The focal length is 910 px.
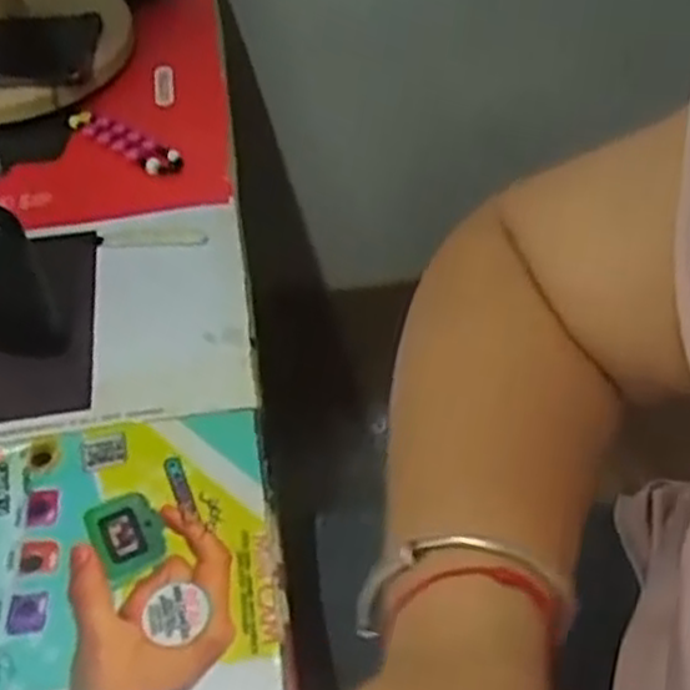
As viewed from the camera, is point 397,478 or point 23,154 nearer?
point 397,478

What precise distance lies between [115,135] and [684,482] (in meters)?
0.418

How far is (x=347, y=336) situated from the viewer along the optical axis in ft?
3.622

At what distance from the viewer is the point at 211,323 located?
0.500 m

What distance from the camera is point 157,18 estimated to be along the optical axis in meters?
0.690

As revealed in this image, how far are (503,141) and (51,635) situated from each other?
676 millimetres

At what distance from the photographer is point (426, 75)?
2.710 ft

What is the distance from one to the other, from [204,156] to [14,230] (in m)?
0.181

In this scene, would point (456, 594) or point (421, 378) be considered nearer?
point (456, 594)

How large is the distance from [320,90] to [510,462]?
614 millimetres

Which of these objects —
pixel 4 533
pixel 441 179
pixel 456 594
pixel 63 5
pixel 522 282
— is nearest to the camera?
pixel 456 594

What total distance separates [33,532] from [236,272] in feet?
0.603

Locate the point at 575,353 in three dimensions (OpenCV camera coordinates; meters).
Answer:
(0.085, 0.003, 0.336)

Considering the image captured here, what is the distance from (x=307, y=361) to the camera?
1.090 metres

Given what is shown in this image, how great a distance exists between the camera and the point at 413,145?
928mm

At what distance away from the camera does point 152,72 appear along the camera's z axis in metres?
0.651

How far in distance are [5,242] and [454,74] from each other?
0.499 meters

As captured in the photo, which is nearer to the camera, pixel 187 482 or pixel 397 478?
pixel 397 478

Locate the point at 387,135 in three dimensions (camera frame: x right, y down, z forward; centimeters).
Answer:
(4.2, -20.9, 92.4)

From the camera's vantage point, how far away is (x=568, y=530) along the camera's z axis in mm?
354

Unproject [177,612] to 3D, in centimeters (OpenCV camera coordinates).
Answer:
(-7.2, 11.5, 38.7)

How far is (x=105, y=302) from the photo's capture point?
0.511 metres

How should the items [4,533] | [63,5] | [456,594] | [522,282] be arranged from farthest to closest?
[63,5]
[4,533]
[522,282]
[456,594]
